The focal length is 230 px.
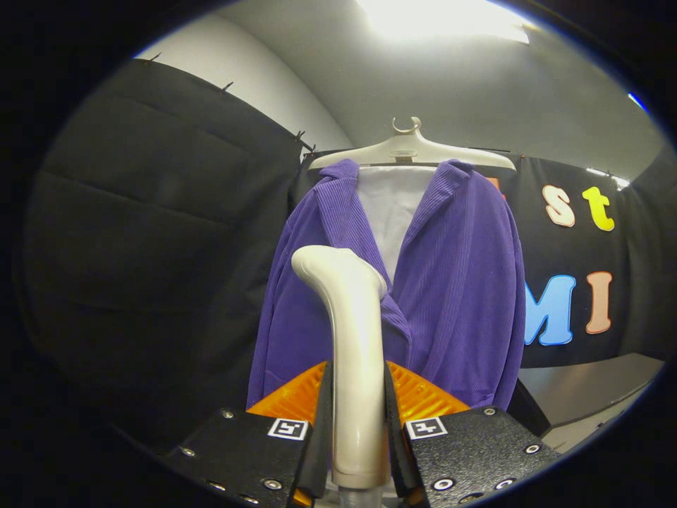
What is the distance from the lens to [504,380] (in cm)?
19.3

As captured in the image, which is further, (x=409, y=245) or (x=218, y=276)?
(x=218, y=276)

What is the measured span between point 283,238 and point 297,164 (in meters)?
1.01

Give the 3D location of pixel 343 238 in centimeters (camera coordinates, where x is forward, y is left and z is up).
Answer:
(27.6, -0.6, 2.1)

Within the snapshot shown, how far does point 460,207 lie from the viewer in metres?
0.26

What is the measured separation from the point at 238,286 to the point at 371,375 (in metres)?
0.78

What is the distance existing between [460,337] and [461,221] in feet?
0.52

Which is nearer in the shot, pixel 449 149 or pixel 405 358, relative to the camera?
pixel 405 358

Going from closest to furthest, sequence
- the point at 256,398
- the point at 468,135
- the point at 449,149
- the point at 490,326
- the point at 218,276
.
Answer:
1. the point at 490,326
2. the point at 256,398
3. the point at 449,149
4. the point at 218,276
5. the point at 468,135

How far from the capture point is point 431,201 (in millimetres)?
265

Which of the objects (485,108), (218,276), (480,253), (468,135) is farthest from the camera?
(468,135)

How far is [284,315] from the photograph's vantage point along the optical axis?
298 mm

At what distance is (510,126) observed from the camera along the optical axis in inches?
64.58

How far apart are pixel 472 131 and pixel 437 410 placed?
10.093ft

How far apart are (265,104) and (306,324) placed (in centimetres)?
180.3

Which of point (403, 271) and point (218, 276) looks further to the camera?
point (218, 276)

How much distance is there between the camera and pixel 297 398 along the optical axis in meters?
0.09

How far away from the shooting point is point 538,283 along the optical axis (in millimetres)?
594

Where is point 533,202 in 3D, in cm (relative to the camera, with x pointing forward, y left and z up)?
(69.1, -80.8, 26.5)

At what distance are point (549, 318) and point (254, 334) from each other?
43.08 inches

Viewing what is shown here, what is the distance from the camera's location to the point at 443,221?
0.862ft

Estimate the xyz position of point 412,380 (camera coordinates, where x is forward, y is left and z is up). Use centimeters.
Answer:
(10.2, -3.9, -7.8)

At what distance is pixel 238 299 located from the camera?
77.0cm
